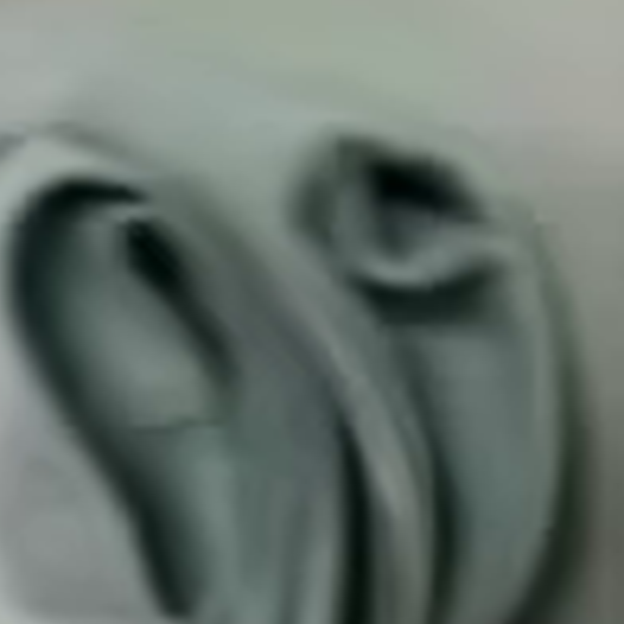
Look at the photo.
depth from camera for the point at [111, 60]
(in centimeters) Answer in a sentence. The point at [111, 60] has a depth from the camera of 16.7 centimetres.
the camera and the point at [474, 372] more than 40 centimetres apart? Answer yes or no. no
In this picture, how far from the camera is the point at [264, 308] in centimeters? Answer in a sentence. The camera is separated from the point at [264, 308] by 17.0 centimetres.
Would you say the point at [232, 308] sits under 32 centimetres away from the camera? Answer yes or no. yes
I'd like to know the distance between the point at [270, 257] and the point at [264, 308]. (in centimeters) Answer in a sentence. The direct distance between the point at [270, 257] and the point at [264, 308] works out to 0.6 centimetres.
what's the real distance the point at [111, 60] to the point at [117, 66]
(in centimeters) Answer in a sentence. The distance separating the point at [111, 60] and the point at [117, 66] is roughly 0.1 centimetres.
